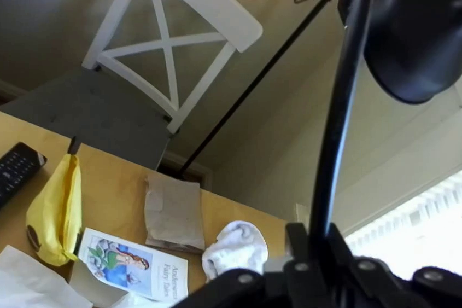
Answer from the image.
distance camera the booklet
Its depth is about 69.5 centimetres.
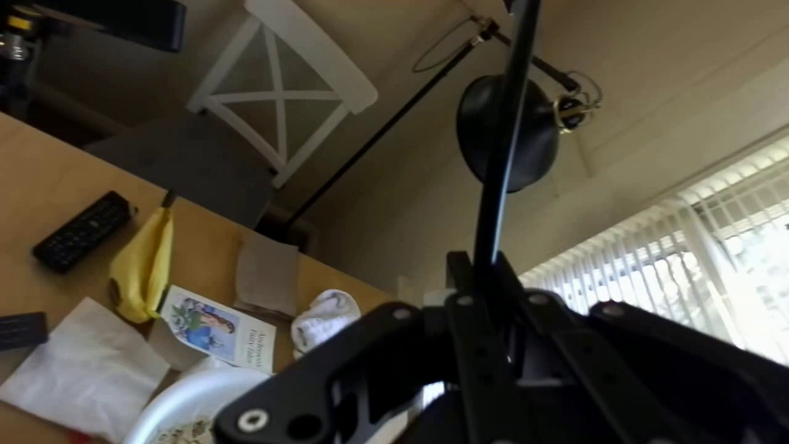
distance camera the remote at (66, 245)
Its depth is about 67.9 centimetres.
